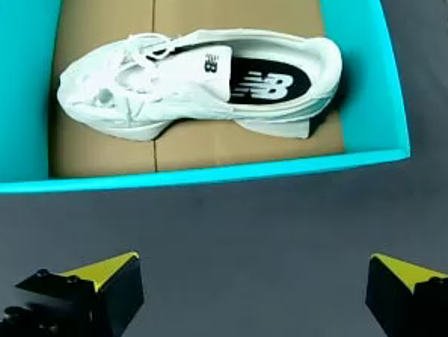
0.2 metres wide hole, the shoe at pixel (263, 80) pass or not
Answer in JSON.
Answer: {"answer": true}
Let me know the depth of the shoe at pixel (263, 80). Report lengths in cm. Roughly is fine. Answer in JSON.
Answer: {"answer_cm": 30}
